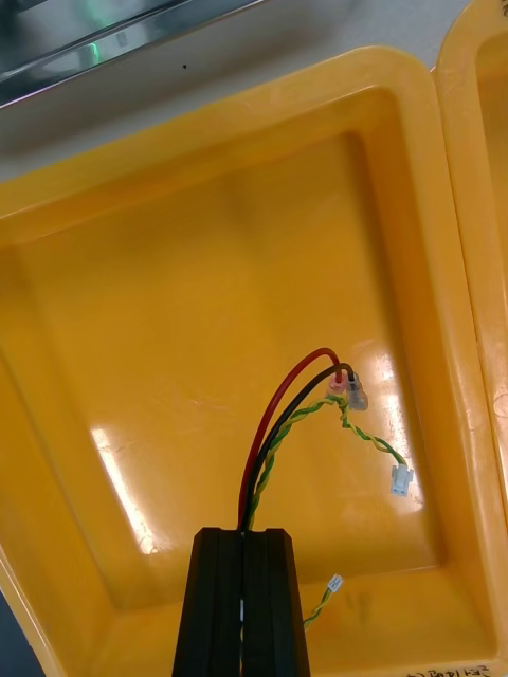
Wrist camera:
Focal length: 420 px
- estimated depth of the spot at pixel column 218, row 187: 24.8cm
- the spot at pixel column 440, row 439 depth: 24.7cm
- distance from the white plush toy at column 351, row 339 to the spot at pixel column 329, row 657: no white plush toy visible
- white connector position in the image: column 400, row 482
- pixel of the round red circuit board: no round red circuit board in this image
